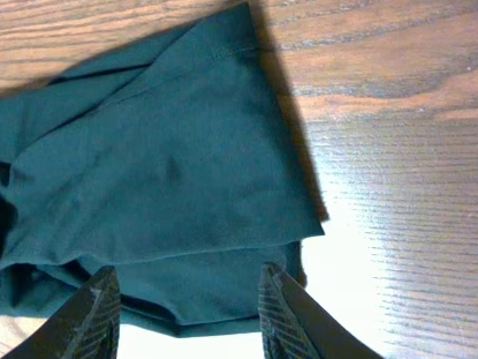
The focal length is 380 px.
<question>Are the gripper and the trousers at pixel (144, 170) aligned to within 3 centimetres?</question>
<answer>no</answer>
<question>How far ahead of the fingertips, along the approach axis, is the trousers at pixel (144, 170), in cm? Roughly is fine.</question>
<answer>18 centimetres</answer>
